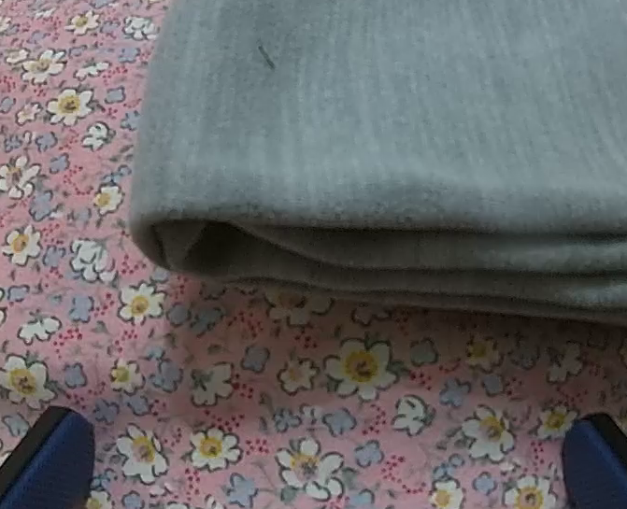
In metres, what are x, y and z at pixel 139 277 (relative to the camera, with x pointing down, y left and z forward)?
(0.005, 0.039, 0.124)

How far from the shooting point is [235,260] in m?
0.100

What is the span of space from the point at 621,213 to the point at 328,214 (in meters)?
0.052

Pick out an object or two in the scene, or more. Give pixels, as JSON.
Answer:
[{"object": "grey pants", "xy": [470, 35]}]

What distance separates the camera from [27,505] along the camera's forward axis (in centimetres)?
8.1

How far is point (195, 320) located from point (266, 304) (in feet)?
0.051

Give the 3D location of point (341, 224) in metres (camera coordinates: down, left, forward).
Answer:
(-0.005, -0.004, 0.092)

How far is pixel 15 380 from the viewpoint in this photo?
4.48 inches

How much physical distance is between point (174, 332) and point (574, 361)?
0.087 meters

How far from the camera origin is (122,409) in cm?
11.3

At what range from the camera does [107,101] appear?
0.146 m

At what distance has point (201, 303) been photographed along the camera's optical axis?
0.122 metres

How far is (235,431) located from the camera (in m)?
0.112

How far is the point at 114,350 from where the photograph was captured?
118 millimetres

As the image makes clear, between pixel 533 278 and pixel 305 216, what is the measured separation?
41 millimetres
